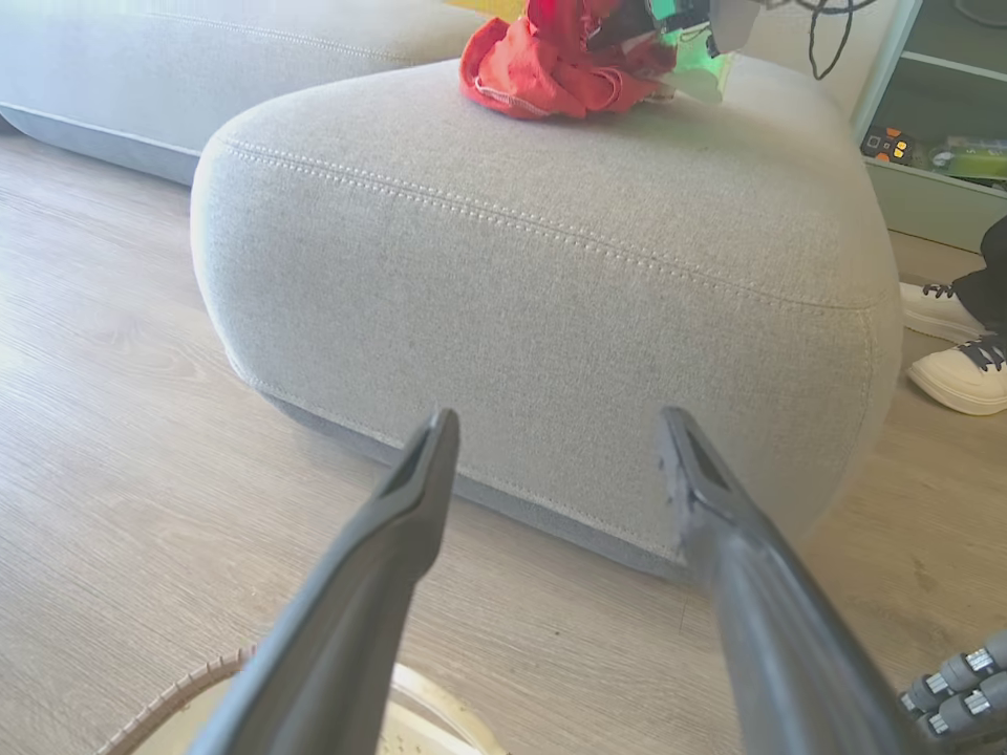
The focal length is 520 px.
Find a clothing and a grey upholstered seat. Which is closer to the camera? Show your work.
Clothing: at (554, 69), depth ≈ 37.8 cm
Grey upholstered seat: at (554, 272), depth ≈ 32.4 cm
Comparison: 32.4 < 37.8
Closer: grey upholstered seat
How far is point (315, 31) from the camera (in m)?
0.740
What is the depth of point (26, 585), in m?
0.418
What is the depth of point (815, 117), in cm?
56.0
